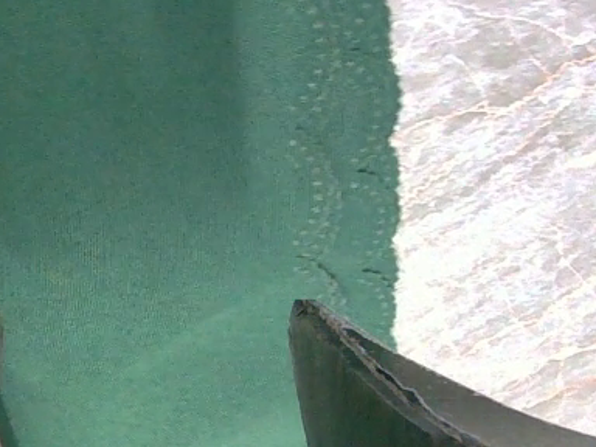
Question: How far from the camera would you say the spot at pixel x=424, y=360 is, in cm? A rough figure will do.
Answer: 24

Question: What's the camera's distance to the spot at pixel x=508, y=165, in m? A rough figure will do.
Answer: 0.21

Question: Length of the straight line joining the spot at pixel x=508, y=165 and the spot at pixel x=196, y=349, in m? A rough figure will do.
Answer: 0.10

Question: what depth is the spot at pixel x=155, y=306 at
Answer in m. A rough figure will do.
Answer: 0.18

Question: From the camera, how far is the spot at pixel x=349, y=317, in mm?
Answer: 210

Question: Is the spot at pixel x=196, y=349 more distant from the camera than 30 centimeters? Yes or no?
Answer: No

